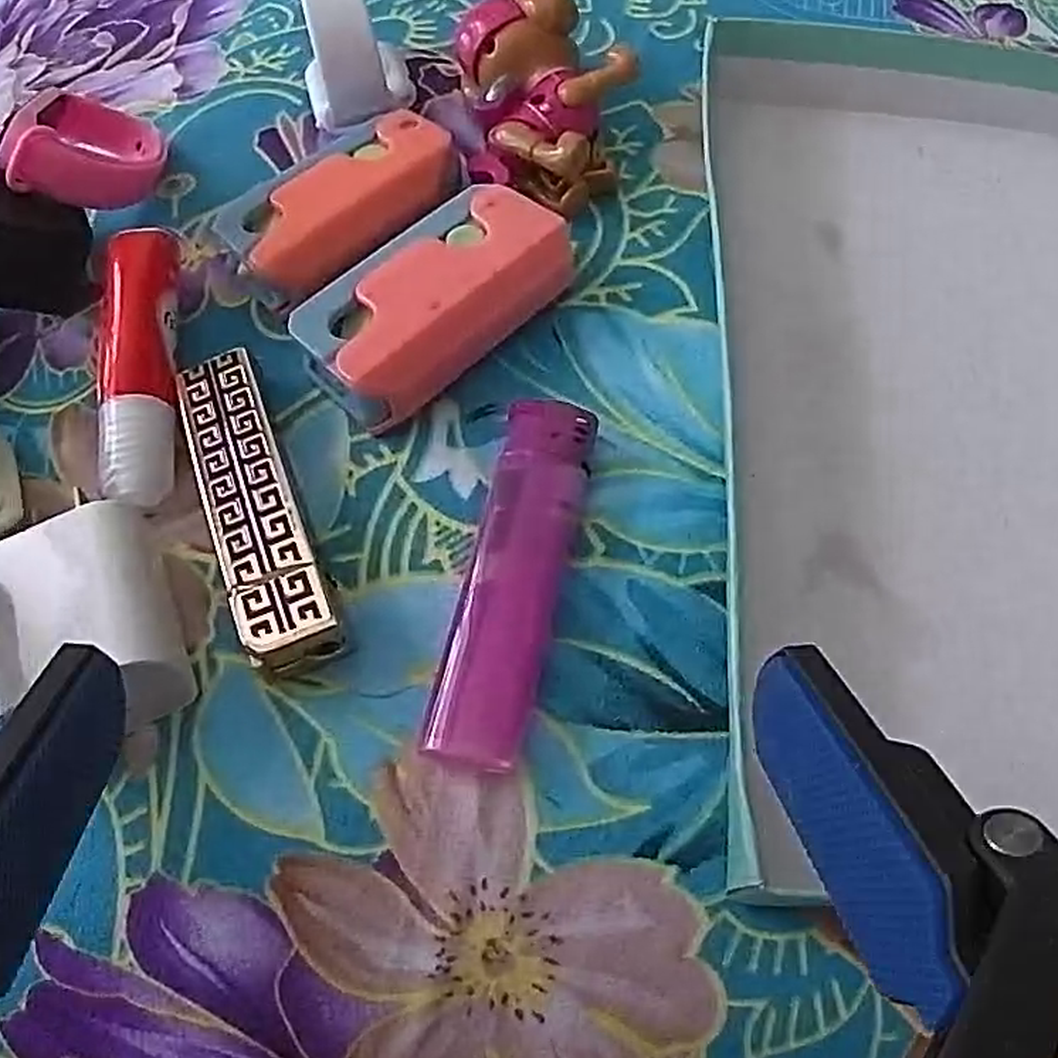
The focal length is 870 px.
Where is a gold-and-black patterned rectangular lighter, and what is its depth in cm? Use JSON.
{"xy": [275, 586], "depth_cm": 17.2}
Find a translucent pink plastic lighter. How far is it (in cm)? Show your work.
Position in the image: (495, 650)
Opposite edges: (467, 570), (558, 595)
Span in pixels = √((558 - 467)² + (595 - 570)²) = 94 px
Real span ≈ 1.9 cm
Depth = focal length × real span / span in pixels = 870 × 1.9 / 94 = 17.6 cm
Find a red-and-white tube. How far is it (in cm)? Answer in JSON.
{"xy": [141, 260], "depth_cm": 21.8}
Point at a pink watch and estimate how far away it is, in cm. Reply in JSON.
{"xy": [78, 151], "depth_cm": 22.8}
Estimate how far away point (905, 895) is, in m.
0.066
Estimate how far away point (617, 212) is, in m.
0.239
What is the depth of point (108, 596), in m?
0.164
